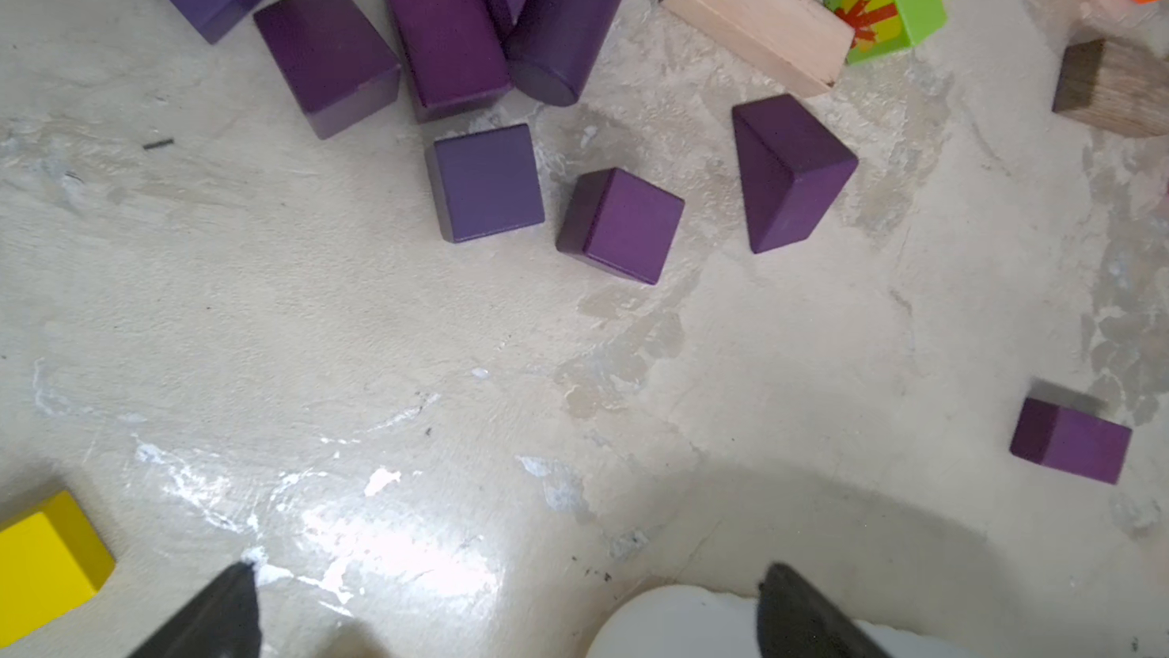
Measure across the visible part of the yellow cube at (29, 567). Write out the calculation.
Actual span ≈ 3.1 cm
Opposite edges: (5, 526), (59, 617)
Apparent span = √((59 - 5)² + (617 - 526)²) = 106 px
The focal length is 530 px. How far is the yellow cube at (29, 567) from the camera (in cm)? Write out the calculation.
Depth = focal length × actual span / apparent span = 530 × 3.1 / 106 = 15.5 cm
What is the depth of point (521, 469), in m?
0.209
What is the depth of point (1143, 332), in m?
0.290
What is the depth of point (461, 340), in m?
0.198
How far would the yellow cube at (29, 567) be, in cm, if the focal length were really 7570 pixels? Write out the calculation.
Depth = focal length × actual span / apparent span = 7570 × 3.1 / 106 = 221.4 cm
